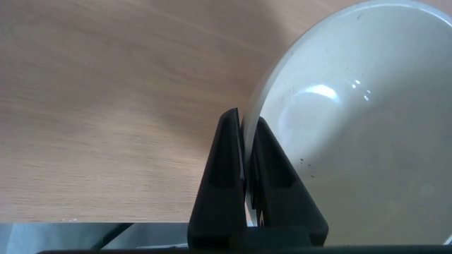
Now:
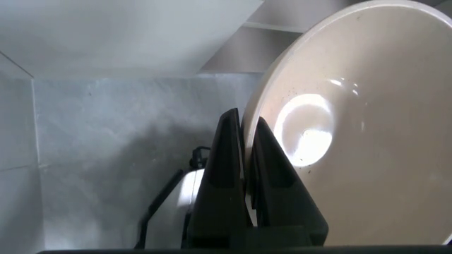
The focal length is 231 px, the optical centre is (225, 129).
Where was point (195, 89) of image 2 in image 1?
hidden
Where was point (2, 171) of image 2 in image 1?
out of view
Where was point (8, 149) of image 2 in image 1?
out of view
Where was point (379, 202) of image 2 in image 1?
out of view
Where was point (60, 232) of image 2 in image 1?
out of view
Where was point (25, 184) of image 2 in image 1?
out of view
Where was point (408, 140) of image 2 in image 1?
out of view
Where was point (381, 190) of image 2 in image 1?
out of view
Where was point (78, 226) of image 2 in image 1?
out of view
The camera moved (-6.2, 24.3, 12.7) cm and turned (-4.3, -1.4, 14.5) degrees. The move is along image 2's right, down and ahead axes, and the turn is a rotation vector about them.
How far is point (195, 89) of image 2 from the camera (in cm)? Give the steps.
In image 1: hidden, so can't triangulate
Depth by eye: about 76.5 cm
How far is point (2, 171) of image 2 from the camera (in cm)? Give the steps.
In image 1: out of view, so can't triangulate
Depth by eye: about 42.8 cm
